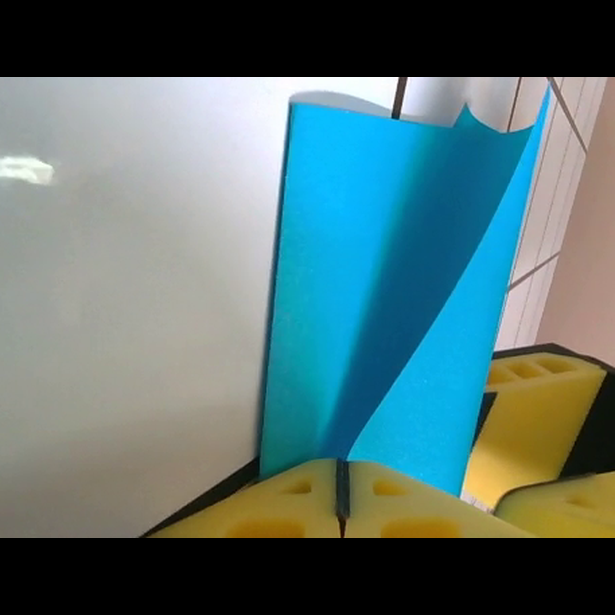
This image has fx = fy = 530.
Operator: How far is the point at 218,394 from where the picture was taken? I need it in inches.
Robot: roughly 2.8 in
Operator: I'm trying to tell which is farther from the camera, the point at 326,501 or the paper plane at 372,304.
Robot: the paper plane at 372,304
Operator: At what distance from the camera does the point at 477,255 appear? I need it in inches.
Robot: roughly 4.2 in
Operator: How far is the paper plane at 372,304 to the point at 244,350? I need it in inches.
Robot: roughly 1.3 in
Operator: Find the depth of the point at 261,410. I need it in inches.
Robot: roughly 3.3 in
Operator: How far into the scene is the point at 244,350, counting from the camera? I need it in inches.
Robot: roughly 2.9 in
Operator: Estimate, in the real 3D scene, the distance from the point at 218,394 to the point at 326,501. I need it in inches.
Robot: roughly 0.8 in
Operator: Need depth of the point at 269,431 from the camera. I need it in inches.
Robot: roughly 3.3 in
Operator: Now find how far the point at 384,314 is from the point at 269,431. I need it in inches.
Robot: roughly 1.3 in
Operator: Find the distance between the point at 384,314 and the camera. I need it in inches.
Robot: roughly 4.0 in
